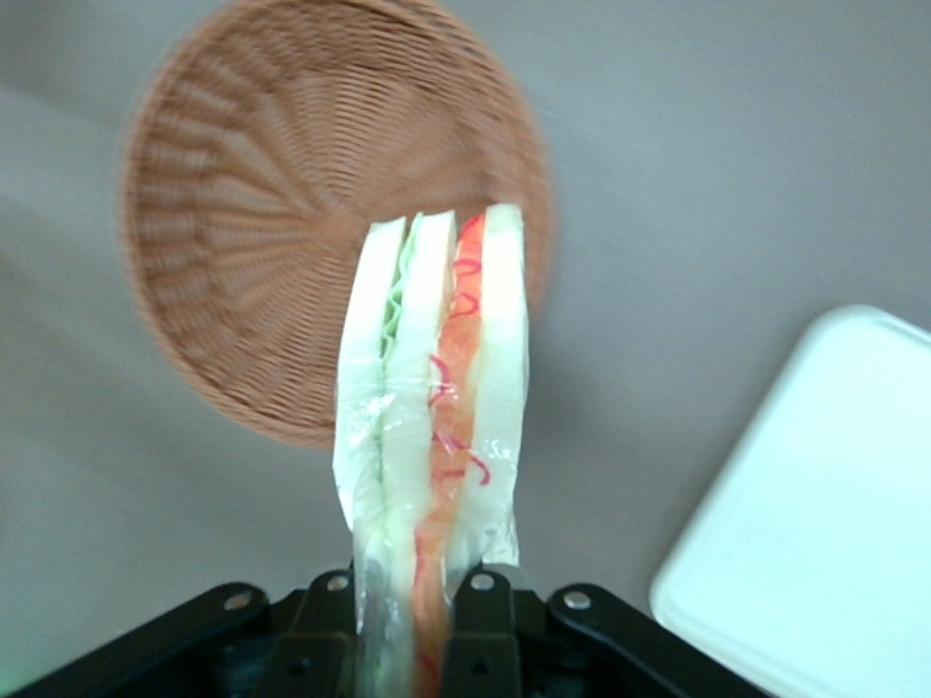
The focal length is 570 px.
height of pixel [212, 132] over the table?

0.6 in.

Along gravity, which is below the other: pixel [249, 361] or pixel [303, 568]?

Pixel [303, 568].

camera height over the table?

15.9 in.

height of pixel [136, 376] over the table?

0.0 in.

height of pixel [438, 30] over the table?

2.2 in.

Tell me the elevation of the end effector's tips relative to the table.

10.0 in.

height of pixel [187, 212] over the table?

0.7 in.

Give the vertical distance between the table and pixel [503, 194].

1.1 in.

